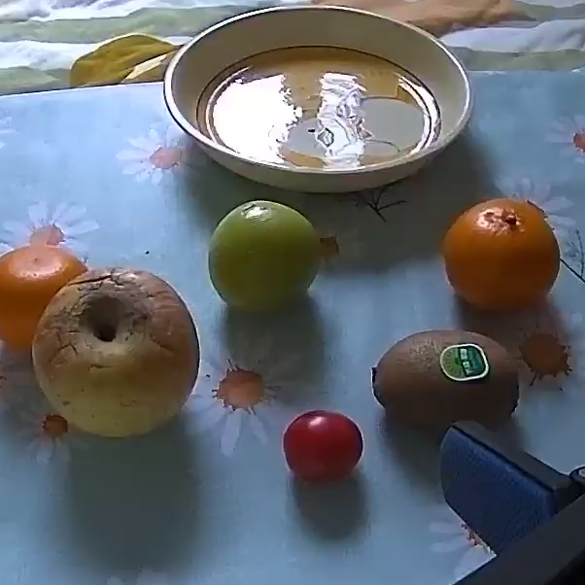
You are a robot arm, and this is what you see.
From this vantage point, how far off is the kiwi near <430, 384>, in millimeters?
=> approximately 294 mm
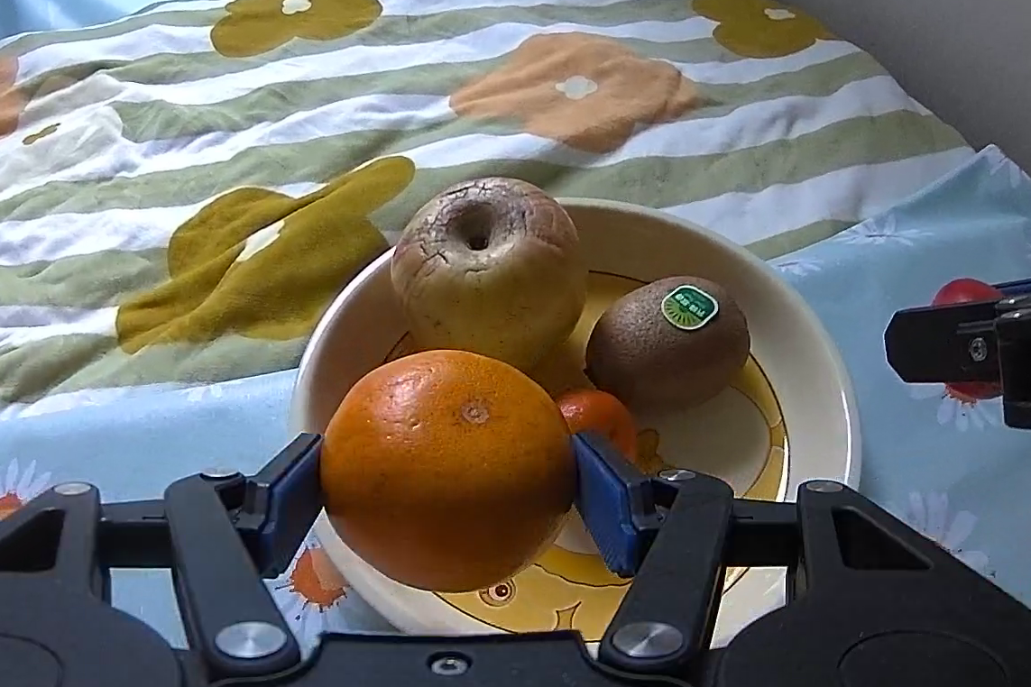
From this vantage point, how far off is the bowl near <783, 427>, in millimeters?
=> approximately 230 mm
